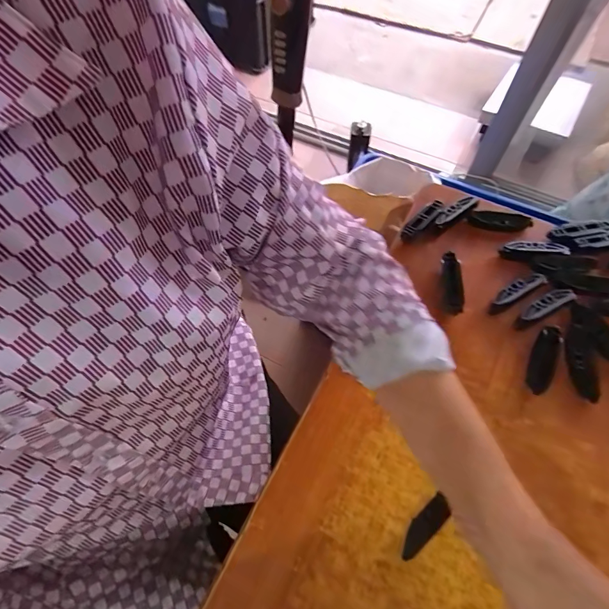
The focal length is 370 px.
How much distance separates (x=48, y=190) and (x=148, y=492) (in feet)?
0.83

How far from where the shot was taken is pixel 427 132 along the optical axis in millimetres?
1493

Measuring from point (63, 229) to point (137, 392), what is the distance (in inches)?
4.08

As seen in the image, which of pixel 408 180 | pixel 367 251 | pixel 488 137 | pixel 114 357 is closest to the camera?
pixel 114 357

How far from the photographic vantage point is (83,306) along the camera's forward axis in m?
0.18

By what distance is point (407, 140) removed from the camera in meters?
1.58

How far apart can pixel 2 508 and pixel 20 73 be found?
0.23 meters

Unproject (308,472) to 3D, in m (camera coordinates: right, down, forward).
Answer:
(0.004, 0.158, 0.345)

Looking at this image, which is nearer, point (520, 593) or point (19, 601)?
point (520, 593)

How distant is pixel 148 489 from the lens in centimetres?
30.4

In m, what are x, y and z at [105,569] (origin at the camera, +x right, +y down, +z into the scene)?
(-0.184, 0.245, 0.340)

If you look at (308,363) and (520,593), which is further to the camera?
(308,363)

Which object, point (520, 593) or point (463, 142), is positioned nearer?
point (520, 593)

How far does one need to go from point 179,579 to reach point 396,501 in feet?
0.78

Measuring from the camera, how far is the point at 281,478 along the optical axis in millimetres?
345

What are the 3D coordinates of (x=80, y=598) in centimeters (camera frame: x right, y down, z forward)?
(-19.5, 25.6, 32.0)

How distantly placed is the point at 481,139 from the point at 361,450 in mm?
1392

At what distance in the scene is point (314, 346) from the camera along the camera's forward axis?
103.1 cm

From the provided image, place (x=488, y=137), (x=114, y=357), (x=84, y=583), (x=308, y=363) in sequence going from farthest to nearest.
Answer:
(x=488, y=137) > (x=308, y=363) > (x=84, y=583) > (x=114, y=357)

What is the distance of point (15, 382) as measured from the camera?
17.5 centimetres

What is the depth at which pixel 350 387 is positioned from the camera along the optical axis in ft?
1.25

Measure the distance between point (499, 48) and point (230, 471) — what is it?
2075 mm

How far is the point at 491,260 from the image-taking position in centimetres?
44.7
